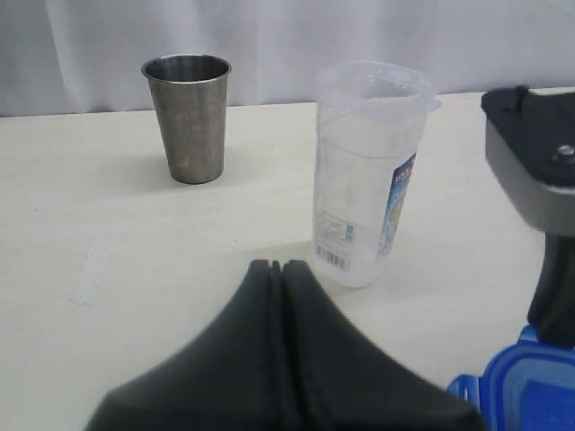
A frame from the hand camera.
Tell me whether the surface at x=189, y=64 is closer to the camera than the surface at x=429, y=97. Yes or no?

no

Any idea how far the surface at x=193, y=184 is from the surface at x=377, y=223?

It's about 248mm.

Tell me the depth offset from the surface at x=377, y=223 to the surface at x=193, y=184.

Looks like 172mm.

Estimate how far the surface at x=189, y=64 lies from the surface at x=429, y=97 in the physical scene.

It comes to 299mm.

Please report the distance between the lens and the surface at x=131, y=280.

Looks like 378mm.

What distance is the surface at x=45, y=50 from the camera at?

The camera is 586mm from the surface at x=45, y=50.

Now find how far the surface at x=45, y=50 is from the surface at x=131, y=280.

My estimate is 382mm.

